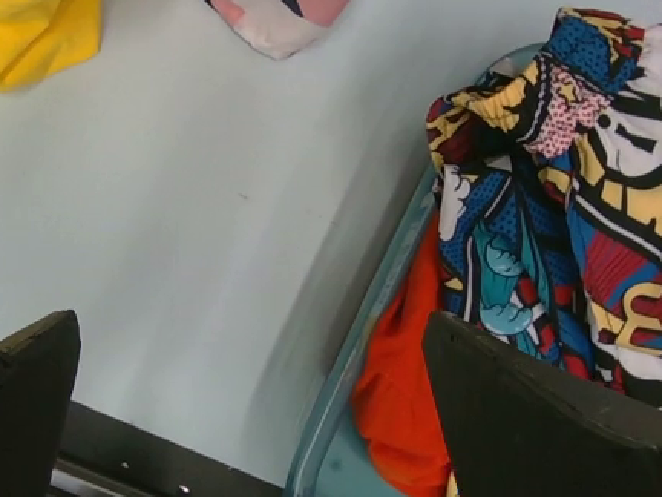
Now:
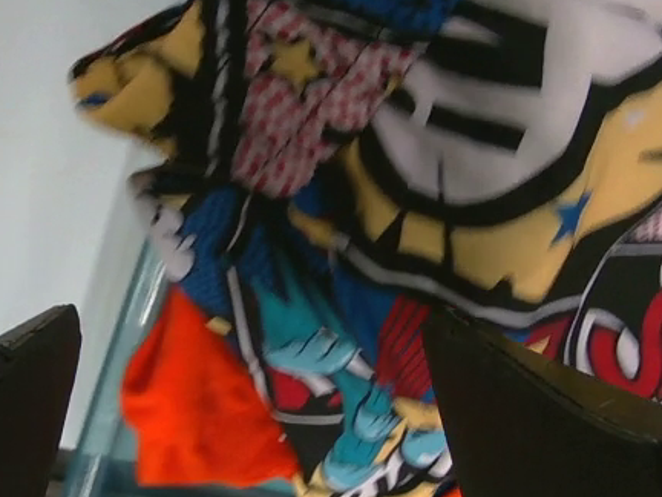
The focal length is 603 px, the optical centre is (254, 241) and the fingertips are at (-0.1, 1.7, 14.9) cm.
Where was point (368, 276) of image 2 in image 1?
[586, 211]
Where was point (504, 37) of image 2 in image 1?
[644, 99]
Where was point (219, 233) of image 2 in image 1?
[482, 206]
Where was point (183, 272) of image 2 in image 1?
[448, 236]
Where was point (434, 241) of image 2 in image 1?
[617, 195]
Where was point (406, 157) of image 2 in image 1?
[607, 146]
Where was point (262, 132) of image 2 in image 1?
[554, 118]
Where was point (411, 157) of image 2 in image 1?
[609, 146]
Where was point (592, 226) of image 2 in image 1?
out of view
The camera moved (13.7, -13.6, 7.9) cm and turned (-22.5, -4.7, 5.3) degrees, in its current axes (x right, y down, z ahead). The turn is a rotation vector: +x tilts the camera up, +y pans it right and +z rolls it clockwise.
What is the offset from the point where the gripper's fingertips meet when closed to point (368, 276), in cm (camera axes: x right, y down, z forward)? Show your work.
In image 1: (586, 211)
Lens distortion: small
Without the rotation = (586, 211) rotated by (22.5, 4.7, -5.3) degrees = (683, -95)
Parallax in y = -95 − 276 = -371 px
Pixels from centre = -95 − 241 = -336 px
Depth = (focal length × move down − pixels from centre × move ahead) / parallax = (603 × (-13.6) − (-336) × 7.9) / (-371) = (-8200.8 − (-2654.4)) / (-371) = -5546.4 / (-371) = 14.9 cm
Right of the camera = (x − centre x) × depth / focal length = (368 − 254) × 14.9 / 603 = 2.8 cm
Down from the camera = (y − centre y) × depth / focal length = (276 − 241) × 14.9 / 603 = 0.9 cm
From the fingertips = (right, down, depth) − fingertips = (2.8, 0.9, 14.9) − (-0.1, 1.7, 14.9) = (2.9, -0.8, 0.0) cm
Between the fingers? maybe
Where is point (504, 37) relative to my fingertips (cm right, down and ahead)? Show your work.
In image 1: (644, 99)
Lens distortion: small
Without the rotation = (644, 99) rotated by (22.5, 4.7, -5.3) degrees = (787, -269)
Parallax in y = -269 − 37 = -306 px
Pixels from centre = -269 − 241 = -510 px
Depth = (focal length × move down − pixels from centre × move ahead) / parallax = (603 × (-13.6) − (-510) × 7.9) / (-306) = (-8200.8 − (-4029)) / (-306) = -4171.8 / (-306) = 13.6 cm
Right of the camera = (x − centre x) × depth / focal length = (504 − 254) × 13.6 / 603 = 5.6 cm
Down from the camera = (y − centre y) × depth / focal length = (37 − 241) × 13.6 / 603 = -4.6 cm
From the fingertips = (right, down, depth) − fingertips = (5.6, -4.6, 13.6) − (-0.1, 1.7, 14.9) = (5.7, -6.3, -1.3) cm
Between the fingers? no
